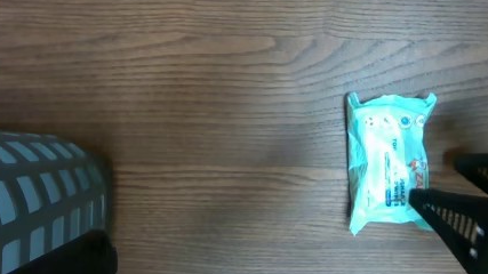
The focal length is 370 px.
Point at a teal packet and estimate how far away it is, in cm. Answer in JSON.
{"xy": [388, 120], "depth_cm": 33.2}
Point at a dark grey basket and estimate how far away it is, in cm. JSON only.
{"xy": [18, 186], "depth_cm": 19.5}
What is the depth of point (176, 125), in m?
0.351
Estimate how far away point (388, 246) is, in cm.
35.8
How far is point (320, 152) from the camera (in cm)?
35.4
